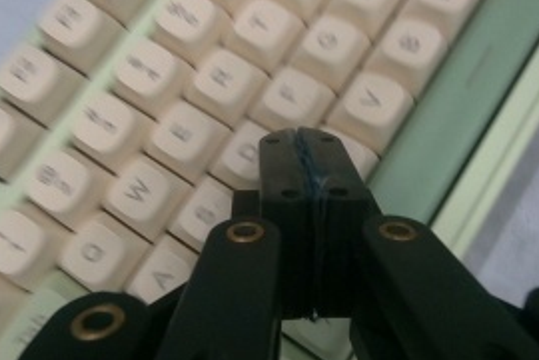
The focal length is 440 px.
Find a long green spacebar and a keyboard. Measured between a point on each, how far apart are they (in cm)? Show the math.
Long green spacebar: at (412, 179), depth ≈ 10.6 cm
Keyboard: at (190, 53), depth ≈ 12.0 cm
Offset in the image plane ≈ 6.7 cm
Depth offset = 12.0 - 10.6 = 1.4 cm
Total distance = √(offset in the image plane² + depth offset²) = √(6.7² + 1.4²) = 6.8 cm
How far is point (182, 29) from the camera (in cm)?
11.9
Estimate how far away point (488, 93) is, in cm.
10.9
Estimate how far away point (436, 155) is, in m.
0.107
